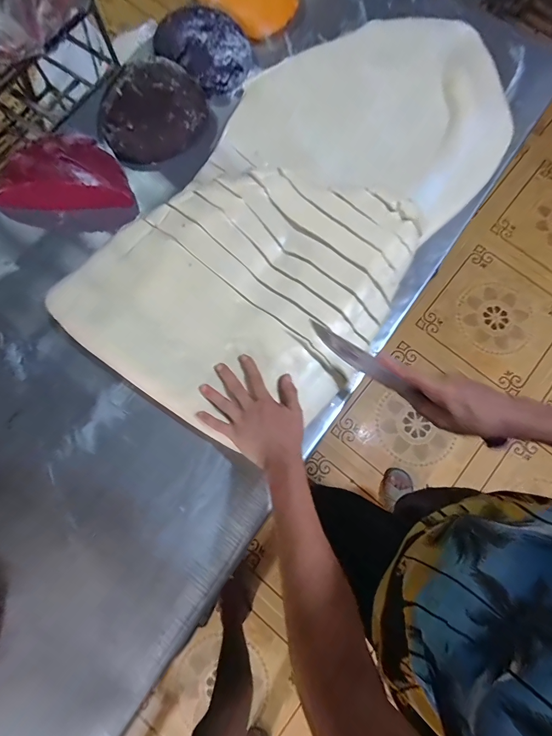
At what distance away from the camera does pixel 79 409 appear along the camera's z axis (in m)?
0.58

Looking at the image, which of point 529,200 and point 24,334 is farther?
point 529,200

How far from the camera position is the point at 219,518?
0.54 m

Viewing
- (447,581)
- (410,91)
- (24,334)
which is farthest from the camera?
(410,91)

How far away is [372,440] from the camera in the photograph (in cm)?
135.8

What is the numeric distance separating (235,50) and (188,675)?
5.840 feet

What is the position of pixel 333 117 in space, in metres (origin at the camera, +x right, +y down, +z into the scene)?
(0.115, -0.499, 0.684)

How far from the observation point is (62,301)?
0.58 m

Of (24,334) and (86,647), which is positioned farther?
(24,334)

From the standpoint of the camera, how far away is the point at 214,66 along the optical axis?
69.0 cm

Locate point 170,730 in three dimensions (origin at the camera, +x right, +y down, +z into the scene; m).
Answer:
(-0.355, 1.217, 1.131)

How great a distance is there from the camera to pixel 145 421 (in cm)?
58.3

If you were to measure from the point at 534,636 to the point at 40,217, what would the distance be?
2.982 ft

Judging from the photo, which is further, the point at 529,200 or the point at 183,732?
the point at 529,200

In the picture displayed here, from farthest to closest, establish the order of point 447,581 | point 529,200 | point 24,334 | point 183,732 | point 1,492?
point 529,200 → point 183,732 → point 24,334 → point 1,492 → point 447,581

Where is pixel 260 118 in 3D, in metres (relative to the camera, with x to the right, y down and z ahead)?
(-0.029, -0.479, 0.660)

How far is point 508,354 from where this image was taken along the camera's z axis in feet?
4.61

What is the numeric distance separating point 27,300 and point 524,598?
2.700ft

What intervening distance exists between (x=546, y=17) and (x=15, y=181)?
2.53 metres

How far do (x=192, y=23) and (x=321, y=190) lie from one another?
1.442 feet

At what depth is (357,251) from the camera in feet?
1.97

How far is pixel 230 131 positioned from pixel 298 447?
602mm

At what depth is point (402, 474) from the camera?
4.281ft
